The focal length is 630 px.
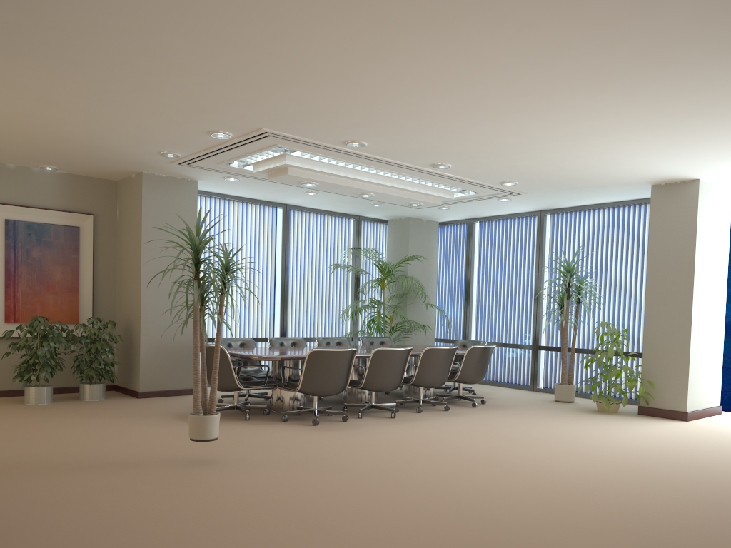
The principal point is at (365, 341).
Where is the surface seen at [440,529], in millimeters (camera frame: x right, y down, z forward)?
(441, 1112, 3720)

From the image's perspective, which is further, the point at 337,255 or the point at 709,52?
the point at 337,255

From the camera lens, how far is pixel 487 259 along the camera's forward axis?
37.9 feet

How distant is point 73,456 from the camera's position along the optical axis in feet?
17.1

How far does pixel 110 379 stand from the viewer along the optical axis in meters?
8.26

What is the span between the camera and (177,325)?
8.82 meters

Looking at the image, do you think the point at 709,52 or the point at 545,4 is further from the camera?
the point at 709,52

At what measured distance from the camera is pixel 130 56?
14.7ft

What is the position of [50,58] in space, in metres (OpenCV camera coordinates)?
(-2.29, -2.06, 4.58)

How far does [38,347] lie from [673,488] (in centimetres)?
714

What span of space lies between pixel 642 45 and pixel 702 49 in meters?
0.41

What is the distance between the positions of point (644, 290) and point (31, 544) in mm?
8617

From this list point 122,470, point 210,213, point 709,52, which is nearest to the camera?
point 709,52

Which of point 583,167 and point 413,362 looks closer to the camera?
point 583,167

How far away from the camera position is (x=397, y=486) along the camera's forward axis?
4.59 metres

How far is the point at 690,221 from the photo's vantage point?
26.0ft

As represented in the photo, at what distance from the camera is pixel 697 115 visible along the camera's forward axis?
5409 millimetres

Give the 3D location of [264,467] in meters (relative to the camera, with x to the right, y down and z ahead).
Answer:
(-0.81, 1.01, 5.05)

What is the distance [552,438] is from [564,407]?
2479 millimetres

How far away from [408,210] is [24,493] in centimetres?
813

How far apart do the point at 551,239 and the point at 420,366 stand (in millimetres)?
4029

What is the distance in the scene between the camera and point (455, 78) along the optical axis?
186 inches

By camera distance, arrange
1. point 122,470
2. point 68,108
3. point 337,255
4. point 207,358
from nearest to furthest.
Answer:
1. point 122,470
2. point 68,108
3. point 207,358
4. point 337,255
